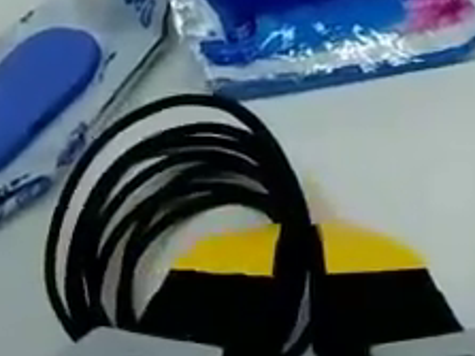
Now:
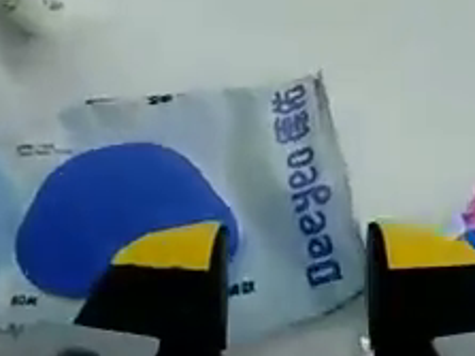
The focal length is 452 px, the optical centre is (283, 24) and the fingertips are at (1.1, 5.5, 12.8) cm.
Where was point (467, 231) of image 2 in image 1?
out of view
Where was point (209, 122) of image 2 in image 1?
[59, 6]
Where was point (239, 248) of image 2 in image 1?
[101, 46]
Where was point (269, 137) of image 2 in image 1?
out of view
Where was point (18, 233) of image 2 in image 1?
out of view
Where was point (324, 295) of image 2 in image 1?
[152, 24]
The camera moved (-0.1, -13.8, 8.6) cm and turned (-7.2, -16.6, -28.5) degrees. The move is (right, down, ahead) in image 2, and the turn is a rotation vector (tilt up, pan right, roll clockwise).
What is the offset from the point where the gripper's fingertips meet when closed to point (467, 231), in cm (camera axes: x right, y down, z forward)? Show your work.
In image 1: out of view, so can't triangulate
Depth by eye ≈ 14.8 cm
Right of the camera ≈ 7.0 cm
Down from the camera ≈ 7.8 cm
Offset = (right, down, depth) - fingertips = (7.0, 7.8, 14.8) - (1.1, 5.5, 12.8) = (5.9, 2.3, 2.0) cm
Would the fingertips close on that exact spot? no
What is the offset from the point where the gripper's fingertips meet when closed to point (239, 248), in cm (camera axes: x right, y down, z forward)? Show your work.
In image 1: (101, 46)
Lens distortion: too large to triangulate
Depth by eye ≈ 16.0 cm
Right of the camera ≈ -1.7 cm
Down from the camera ≈ 8.7 cm
Offset = (right, down, depth) - fingertips = (-1.7, 8.7, 16.0) - (1.1, 5.5, 12.8) = (-2.8, 3.2, 3.2) cm
Would the fingertips close on that exact spot? no
